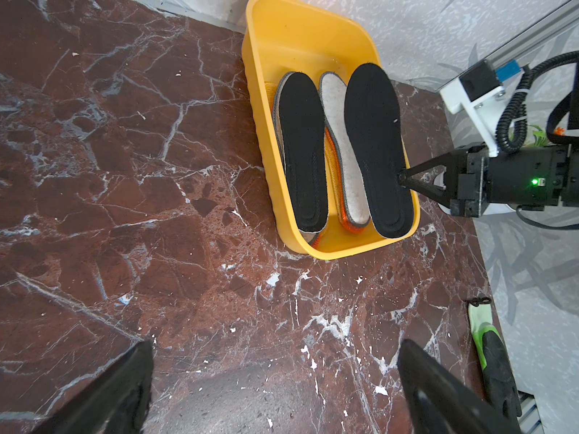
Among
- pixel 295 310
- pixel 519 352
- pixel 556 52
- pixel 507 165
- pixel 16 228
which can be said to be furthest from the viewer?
pixel 519 352

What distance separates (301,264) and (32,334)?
0.295 metres

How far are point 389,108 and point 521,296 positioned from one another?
57.0 centimetres

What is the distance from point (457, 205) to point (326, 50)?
33.8 centimetres

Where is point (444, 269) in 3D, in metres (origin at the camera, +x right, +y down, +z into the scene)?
(0.323, 0.102, 0.529)

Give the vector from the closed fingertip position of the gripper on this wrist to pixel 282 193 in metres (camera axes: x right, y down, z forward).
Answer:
(-0.004, -0.075, 0.189)

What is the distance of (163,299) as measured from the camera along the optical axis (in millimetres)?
263

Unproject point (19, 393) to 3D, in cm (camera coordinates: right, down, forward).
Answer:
(-23.3, 14.2, 19.7)

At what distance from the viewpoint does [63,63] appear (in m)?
0.258

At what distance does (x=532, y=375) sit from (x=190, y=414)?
75.8 centimetres

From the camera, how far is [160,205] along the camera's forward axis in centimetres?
27.9

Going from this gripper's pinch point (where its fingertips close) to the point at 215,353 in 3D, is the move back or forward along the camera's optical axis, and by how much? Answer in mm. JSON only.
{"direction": "forward", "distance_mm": 185}

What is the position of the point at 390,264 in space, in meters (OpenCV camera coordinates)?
(0.181, 0.081, 0.452)

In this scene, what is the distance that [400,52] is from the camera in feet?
1.819

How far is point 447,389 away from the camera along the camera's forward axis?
7.1 cm

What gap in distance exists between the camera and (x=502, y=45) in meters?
0.588

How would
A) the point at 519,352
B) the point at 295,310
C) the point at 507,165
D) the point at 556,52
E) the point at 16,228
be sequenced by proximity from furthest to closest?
the point at 519,352, the point at 556,52, the point at 295,310, the point at 507,165, the point at 16,228

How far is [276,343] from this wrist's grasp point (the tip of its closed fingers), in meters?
0.247

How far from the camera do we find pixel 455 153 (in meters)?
0.292

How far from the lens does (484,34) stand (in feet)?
1.815

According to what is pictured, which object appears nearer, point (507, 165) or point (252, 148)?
point (507, 165)

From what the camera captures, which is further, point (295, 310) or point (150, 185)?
point (295, 310)

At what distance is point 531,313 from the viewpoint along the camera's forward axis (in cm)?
59.0

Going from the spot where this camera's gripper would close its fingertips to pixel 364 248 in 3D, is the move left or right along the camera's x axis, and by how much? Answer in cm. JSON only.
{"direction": "right", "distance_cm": 10.3}

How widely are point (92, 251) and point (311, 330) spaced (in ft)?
0.923

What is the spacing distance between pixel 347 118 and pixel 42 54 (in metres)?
0.369

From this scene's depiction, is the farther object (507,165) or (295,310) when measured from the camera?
(295,310)
